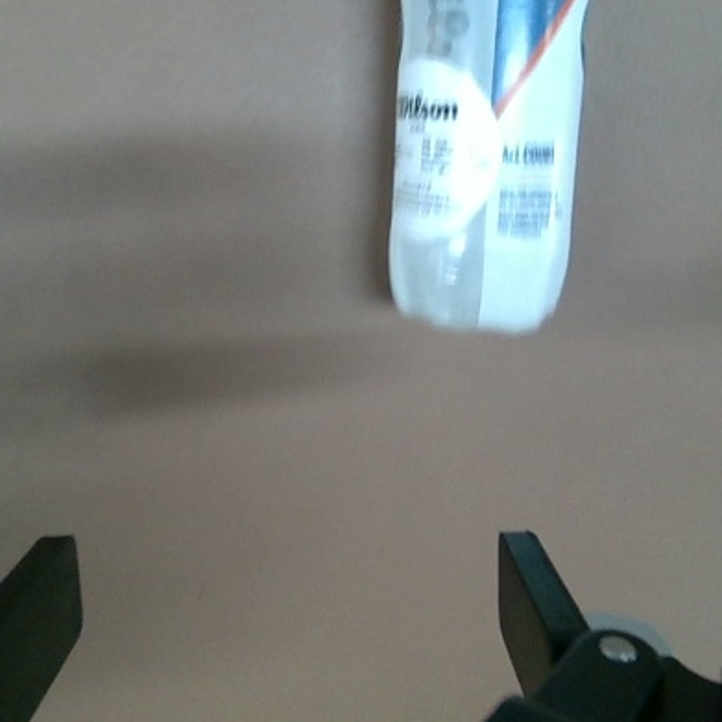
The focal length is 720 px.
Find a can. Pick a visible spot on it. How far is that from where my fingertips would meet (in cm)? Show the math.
Where the fingertips would meet: pixel (289, 545), depth ≈ 16.4 cm
Can: pixel (490, 80), depth ≈ 25.1 cm
Ahead = object depth - fingertip depth = 25.1 - 16.4 = 8.7 cm
Right of the fingertips ≈ 6.5 cm
Down from the fingertips ≈ -13.2 cm
Distance = sqrt(ahead^2 + right^2 + down^2) = sqrt(8.7^2 + 6.5^2 + (-13.2)^2) = 17.1 cm
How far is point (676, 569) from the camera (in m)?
0.387
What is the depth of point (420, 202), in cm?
27.2
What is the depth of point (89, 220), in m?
0.321
